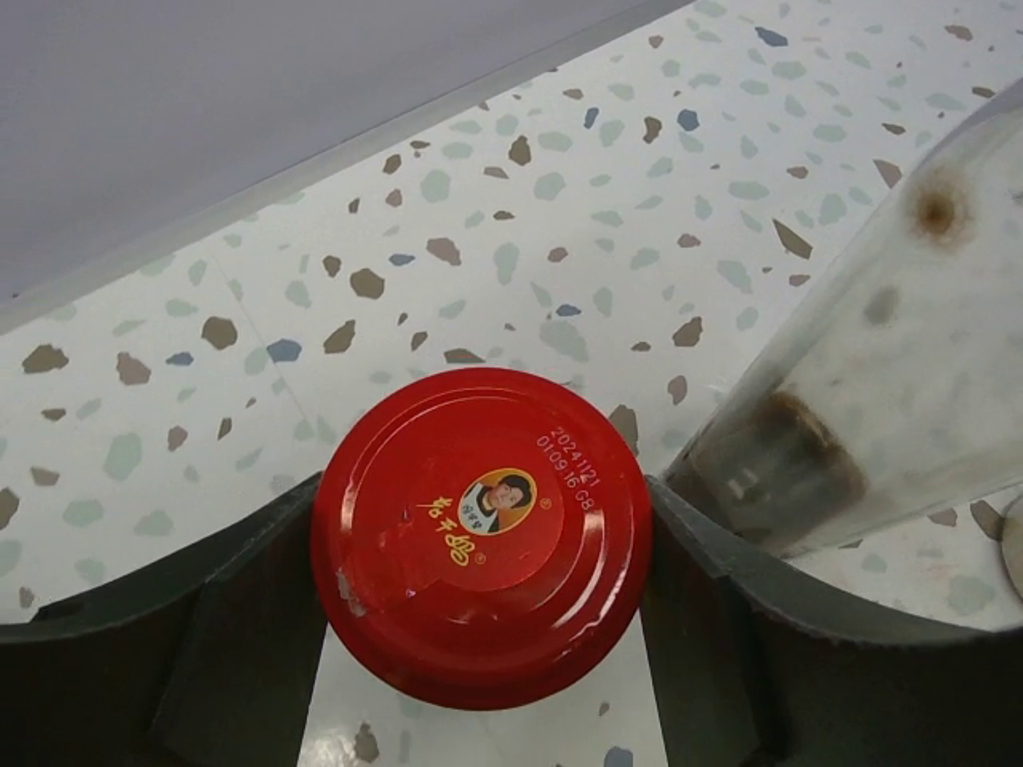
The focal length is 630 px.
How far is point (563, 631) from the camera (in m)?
0.110
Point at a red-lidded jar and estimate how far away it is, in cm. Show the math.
Pixel: (481, 518)
Endpoints: (481, 369), (481, 708)
Size in the image = 708 - 369 = 339 px
Physical size ≈ 6.3 cm
Distance from the camera = focal length · physical size / size in the image = 630 · 6.3 / 339 = 11.7 cm
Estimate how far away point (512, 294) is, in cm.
29.6
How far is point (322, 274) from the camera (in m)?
0.299
